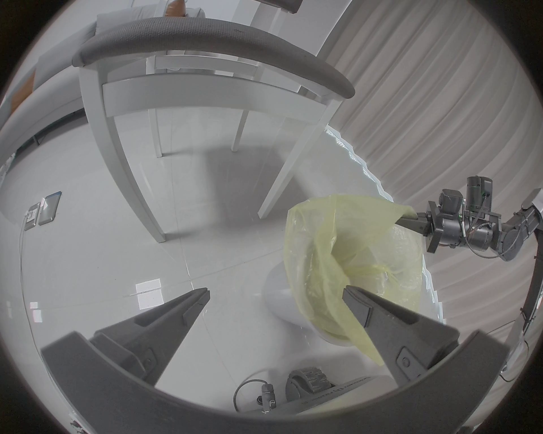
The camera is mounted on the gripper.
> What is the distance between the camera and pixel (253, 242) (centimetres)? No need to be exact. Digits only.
46
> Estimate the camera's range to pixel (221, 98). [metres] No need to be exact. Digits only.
0.14
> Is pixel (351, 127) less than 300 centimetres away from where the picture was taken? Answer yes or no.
Yes.
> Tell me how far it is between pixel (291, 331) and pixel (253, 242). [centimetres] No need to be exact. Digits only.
29
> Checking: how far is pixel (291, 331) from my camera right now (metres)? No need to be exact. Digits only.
0.36
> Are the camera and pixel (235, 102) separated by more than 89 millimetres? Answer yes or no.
Yes.
